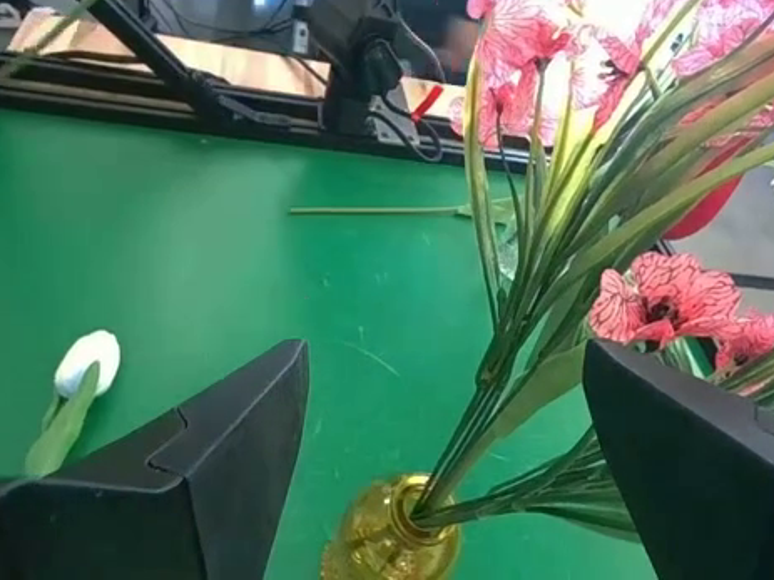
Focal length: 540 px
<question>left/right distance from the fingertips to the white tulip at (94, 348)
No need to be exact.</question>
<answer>Left by 22 cm</answer>
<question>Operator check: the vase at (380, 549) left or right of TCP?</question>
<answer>Left</answer>
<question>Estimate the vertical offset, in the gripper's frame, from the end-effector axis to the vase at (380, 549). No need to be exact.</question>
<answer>Down by 17 cm</answer>
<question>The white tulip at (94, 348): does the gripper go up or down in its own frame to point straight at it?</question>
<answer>Down</answer>
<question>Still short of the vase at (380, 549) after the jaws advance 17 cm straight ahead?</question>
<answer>Nope</answer>
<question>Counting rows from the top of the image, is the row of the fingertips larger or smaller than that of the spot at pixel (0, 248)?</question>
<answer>Larger</answer>
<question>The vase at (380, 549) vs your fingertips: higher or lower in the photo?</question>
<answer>Lower</answer>
